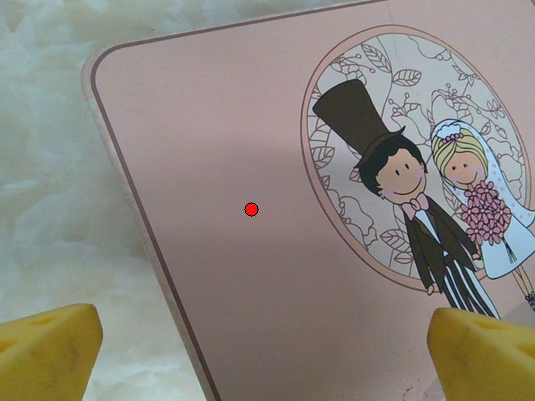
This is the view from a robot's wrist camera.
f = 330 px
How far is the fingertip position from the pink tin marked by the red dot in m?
Around 0.037 m
